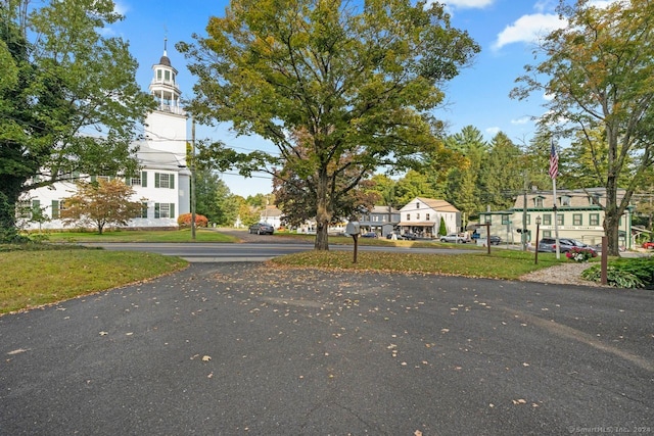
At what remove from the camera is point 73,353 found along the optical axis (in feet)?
12.3

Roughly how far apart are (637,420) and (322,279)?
662cm

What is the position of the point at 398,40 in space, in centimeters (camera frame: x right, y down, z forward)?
(232, -580, 1090)

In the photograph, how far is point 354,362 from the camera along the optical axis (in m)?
3.49

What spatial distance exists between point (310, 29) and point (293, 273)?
781cm

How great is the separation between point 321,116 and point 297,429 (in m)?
10.7

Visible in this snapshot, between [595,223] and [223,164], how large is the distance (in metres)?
39.7

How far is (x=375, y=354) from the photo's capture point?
12.1 feet

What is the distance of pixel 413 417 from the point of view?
2504 millimetres

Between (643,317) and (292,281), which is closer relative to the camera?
(643,317)

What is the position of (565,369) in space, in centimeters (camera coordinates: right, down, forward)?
(237, 150, 332)

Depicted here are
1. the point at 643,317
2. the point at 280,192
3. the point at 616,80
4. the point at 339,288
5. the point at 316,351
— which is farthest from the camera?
the point at 280,192

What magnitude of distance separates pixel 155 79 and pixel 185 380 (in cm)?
4310

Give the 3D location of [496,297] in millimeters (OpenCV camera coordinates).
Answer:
(3303, 1557, 6523)

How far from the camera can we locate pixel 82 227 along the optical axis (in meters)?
27.4

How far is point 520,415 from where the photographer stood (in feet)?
8.30

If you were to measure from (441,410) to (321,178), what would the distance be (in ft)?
36.4

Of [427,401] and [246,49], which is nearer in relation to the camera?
[427,401]

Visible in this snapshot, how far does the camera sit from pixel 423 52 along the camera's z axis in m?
11.1

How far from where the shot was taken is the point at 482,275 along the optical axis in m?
9.33

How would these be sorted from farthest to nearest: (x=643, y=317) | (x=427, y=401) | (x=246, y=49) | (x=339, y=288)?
1. (x=246, y=49)
2. (x=339, y=288)
3. (x=643, y=317)
4. (x=427, y=401)

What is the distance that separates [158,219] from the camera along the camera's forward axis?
3328 cm

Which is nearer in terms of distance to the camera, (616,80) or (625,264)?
(625,264)
